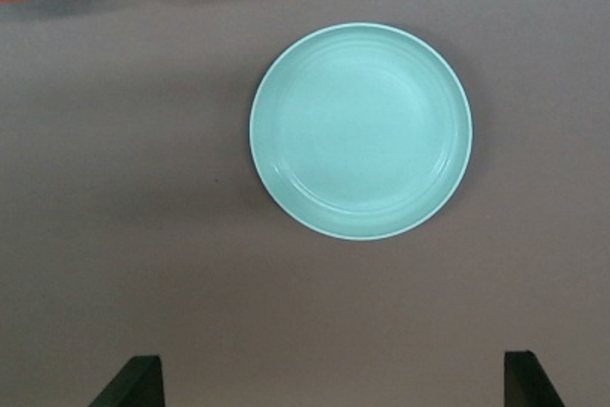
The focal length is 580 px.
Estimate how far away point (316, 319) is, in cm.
58.6
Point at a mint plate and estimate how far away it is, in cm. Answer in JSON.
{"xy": [362, 129], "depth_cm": 53.4}
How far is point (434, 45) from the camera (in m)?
0.523
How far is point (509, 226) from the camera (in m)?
0.564
